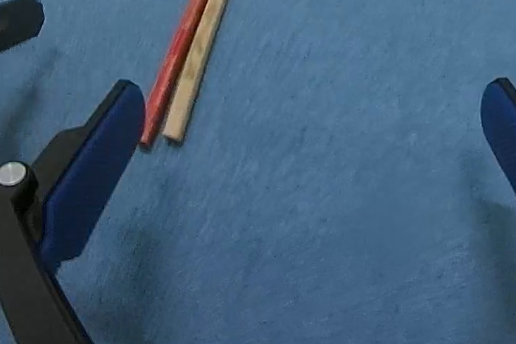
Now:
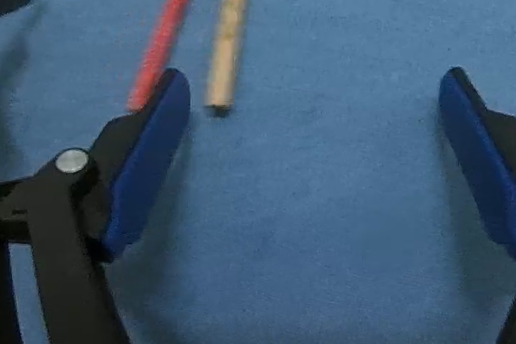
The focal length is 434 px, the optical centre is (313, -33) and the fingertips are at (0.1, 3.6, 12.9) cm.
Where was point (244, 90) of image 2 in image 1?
[240, 122]
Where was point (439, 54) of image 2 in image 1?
[431, 82]
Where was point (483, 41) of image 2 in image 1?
[474, 67]
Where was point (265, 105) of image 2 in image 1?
[259, 135]
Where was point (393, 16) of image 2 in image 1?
[384, 48]
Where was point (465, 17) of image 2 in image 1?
[455, 46]
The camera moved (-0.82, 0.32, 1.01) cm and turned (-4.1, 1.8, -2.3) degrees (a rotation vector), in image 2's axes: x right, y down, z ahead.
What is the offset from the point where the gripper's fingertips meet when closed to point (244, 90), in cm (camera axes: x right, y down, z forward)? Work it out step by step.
Match in image 1: (240, 122)
Lens distortion: too large to triangulate
Estimated depth ≈ 12.9 cm
Right of the camera ≈ -2.1 cm
Down from the camera ≈ 3.8 cm
Offset = (right, down, depth) - fingertips = (-2.1, 3.8, 12.9) - (0.1, 3.6, 12.9) = (-2.2, 0.2, 0.0) cm
Between the fingers? maybe
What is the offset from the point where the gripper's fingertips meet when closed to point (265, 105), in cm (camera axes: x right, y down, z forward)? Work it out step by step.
Match in image 1: (259, 135)
Lens distortion: too large to triangulate
Estimated depth ≈ 12.6 cm
Right of the camera ≈ -1.4 cm
Down from the camera ≈ 4.2 cm
Offset = (right, down, depth) - fingertips = (-1.4, 4.2, 12.6) - (0.1, 3.6, 12.9) = (-1.5, 0.6, -0.3) cm
Between the fingers? yes
